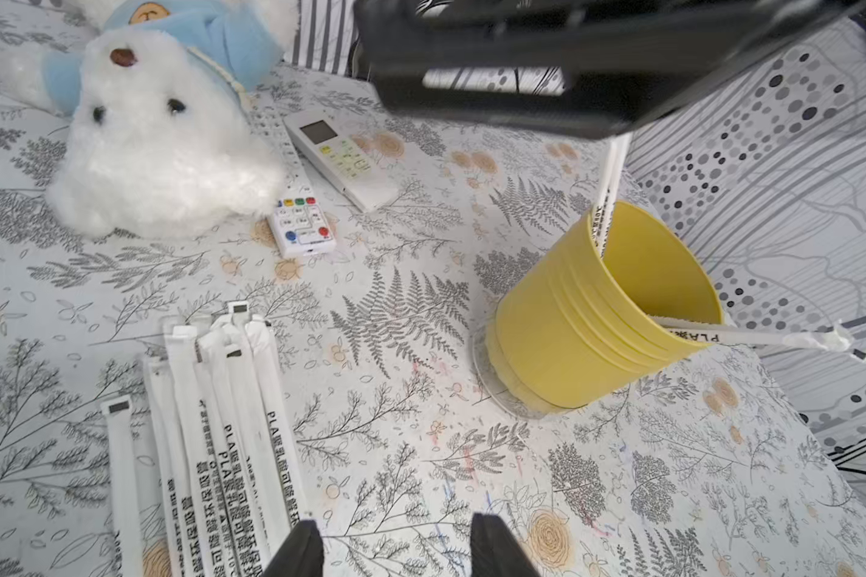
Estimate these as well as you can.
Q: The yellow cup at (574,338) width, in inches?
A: 4.2 in
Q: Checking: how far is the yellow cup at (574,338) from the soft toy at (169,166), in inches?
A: 11.1 in
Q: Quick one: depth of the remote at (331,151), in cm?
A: 41.8 cm
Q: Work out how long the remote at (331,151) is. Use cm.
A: 13.1 cm
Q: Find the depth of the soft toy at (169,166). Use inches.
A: 10.1 in
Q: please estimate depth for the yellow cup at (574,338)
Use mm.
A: 279 mm
